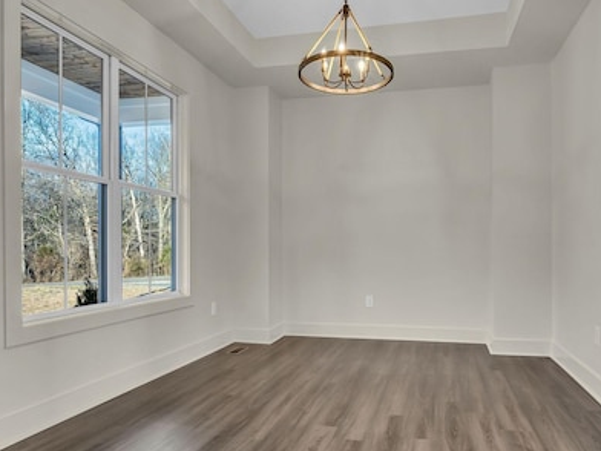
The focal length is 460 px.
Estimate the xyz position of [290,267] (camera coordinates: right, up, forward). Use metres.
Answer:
(-0.09, -0.49, 5.29)

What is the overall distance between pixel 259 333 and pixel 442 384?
2160mm

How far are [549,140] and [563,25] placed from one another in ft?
3.52

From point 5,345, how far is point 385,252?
348cm

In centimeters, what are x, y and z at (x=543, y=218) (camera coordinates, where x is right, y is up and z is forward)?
(232, 7, 414)

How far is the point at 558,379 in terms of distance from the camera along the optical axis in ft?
10.9

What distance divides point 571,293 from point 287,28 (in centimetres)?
342

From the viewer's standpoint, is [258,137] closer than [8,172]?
No

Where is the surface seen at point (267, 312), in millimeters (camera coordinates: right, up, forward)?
(-332, -927, 4882)

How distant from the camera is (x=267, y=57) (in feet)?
14.7

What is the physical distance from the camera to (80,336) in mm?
3004

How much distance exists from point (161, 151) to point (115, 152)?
650 mm

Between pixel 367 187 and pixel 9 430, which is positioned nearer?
pixel 9 430

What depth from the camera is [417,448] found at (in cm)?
224

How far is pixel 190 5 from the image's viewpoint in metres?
3.50

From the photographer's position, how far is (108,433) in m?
2.60

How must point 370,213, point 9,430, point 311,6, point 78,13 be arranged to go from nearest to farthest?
point 9,430, point 78,13, point 311,6, point 370,213

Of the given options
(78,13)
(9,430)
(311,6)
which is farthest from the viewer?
(311,6)

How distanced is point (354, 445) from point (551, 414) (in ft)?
4.25

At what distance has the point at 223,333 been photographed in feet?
15.6

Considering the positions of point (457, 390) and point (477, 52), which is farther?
point (477, 52)

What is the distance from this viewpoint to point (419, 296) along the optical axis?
483 centimetres

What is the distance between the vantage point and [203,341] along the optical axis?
4381 mm
